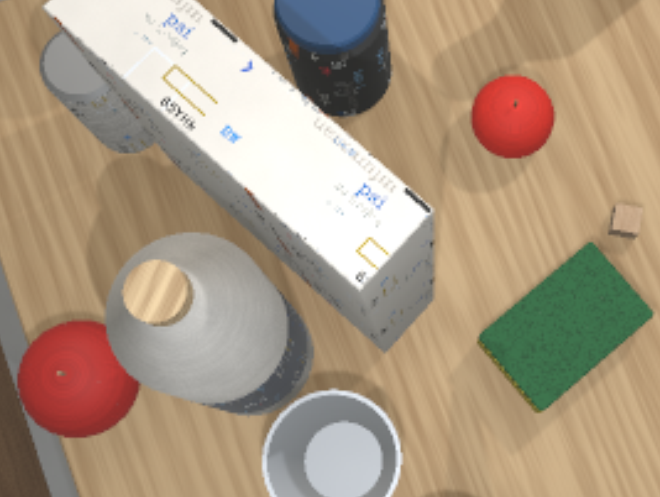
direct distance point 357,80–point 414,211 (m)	0.272
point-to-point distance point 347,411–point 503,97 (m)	0.247
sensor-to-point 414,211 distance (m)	0.578
